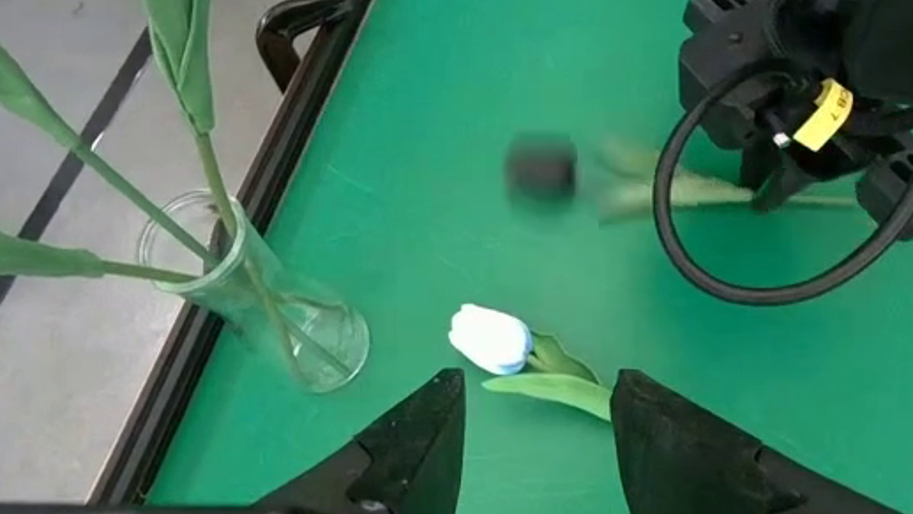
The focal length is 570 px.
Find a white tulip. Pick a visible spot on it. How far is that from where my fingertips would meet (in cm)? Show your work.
Where the fingertips would meet: pixel (543, 394), depth ≈ 11.0 cm
White tulip: pixel (491, 338), depth ≈ 32.7 cm
Ahead = object depth − fingertip depth = 32.7 − 11.0 = 21.7 cm
Right of the fingertips ≈ -0.9 cm
Down from the fingertips ≈ 0.6 cm
Total distance = √(ahead² + right² + down²) = √(21.7² + (-0.9)² + 0.6²) = 21.7 cm
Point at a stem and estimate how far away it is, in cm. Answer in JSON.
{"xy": [83, 152], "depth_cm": 21.3}
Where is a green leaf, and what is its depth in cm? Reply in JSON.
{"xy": [558, 387], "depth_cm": 31.0}
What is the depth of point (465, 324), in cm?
33.3
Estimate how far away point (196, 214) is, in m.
0.239
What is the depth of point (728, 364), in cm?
33.3
